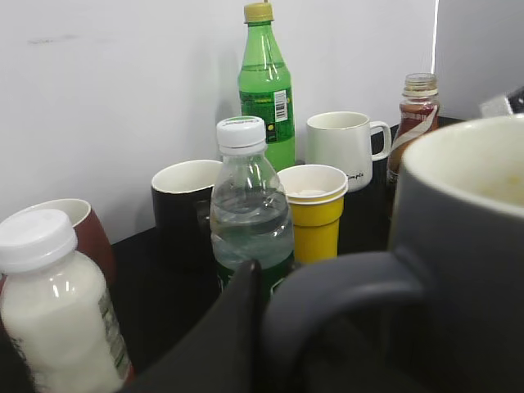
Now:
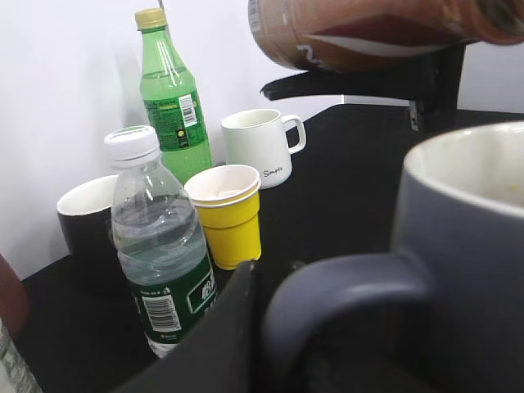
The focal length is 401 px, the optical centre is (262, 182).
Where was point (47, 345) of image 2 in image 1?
[130, 310]
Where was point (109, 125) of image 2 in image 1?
[203, 112]
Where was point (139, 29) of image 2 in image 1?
[246, 22]
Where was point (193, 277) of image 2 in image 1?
[279, 270]
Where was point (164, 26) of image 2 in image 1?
[270, 21]
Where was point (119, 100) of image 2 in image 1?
[215, 88]
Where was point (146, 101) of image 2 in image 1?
[242, 93]
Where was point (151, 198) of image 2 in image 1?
[251, 188]
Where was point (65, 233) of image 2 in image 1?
[154, 207]
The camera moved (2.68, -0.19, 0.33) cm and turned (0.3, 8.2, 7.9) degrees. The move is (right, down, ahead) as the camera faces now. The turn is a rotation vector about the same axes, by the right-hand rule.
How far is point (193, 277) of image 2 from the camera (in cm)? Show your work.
Match in image 1: (279, 270)
Lens distortion: small
Without the rotation = (279, 270) rotated by (-0.3, -8.2, -7.9) degrees = (234, 273)
Disparity in x = 234 − 193 = 41 px
Pixels from centre = 234 − 262 = -28 px
Depth = (focal length × move right − pixels from centre × move ahead) ÷ disparity = (401 × 2.68 − (-28) × 0.33) ÷ 41 = (1074.68 − (-9.24)) ÷ 41 = 1083.92 ÷ 41 = 26.4 cm
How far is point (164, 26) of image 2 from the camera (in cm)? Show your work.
Match in image 1: (270, 21)
Lens distortion: small
Without the rotation = (270, 21) rotated by (-0.3, -8.2, -7.9) degrees = (190, 26)
Disparity in x = 190 − 164 = 26 px
Pixels from centre = 190 − 262 = -72 px
Depth = (focal length × move right − pixels from centre × move ahead) ÷ disparity = (401 × 2.68 − (-72) × 0.33) ÷ 26 = (1074.68 − (-23.76)) ÷ 26 = 1098.44 ÷ 26 = 42.2 cm
